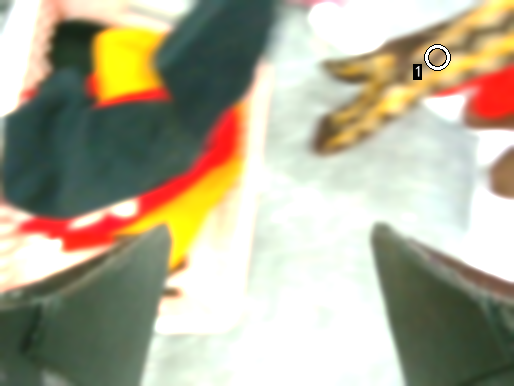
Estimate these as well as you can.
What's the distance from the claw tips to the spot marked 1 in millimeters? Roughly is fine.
237
